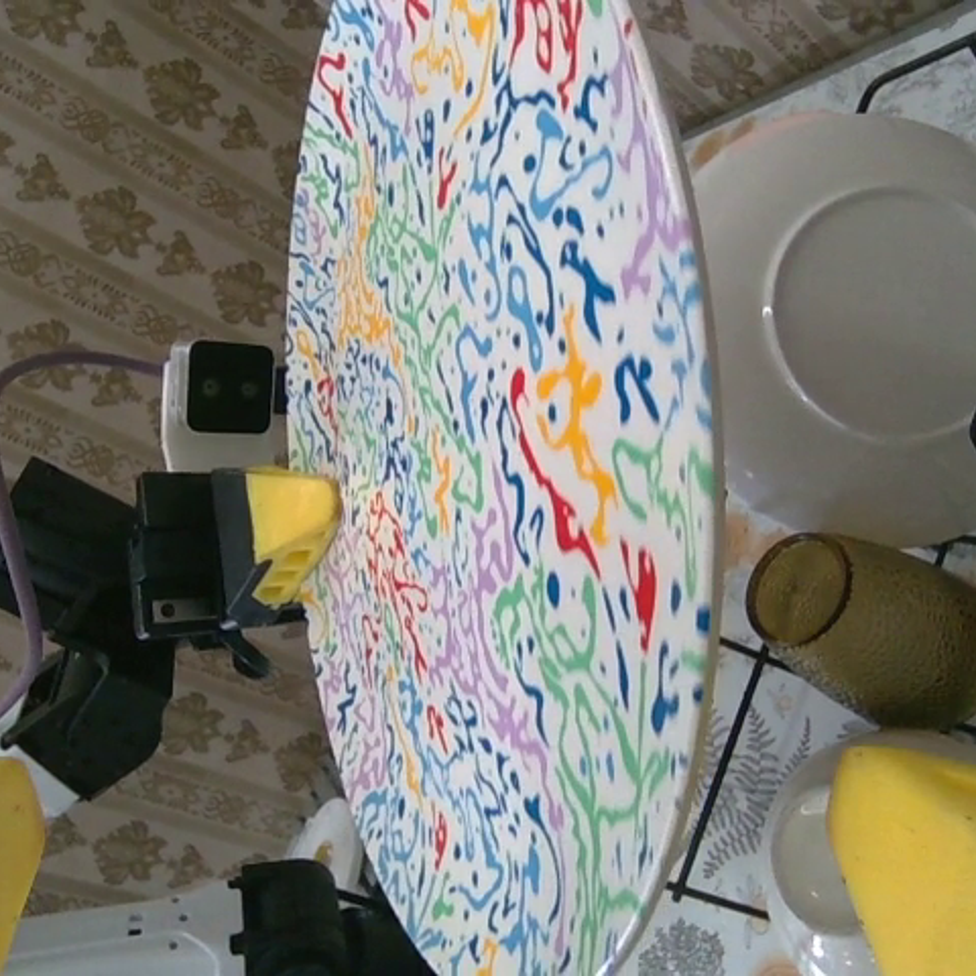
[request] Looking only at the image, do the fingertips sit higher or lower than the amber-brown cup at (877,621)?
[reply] lower
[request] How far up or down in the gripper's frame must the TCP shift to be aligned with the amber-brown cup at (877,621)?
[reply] down by 9.7 cm
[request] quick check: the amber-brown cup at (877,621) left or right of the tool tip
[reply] right
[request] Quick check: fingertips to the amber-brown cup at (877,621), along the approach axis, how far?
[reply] ~17.4 cm
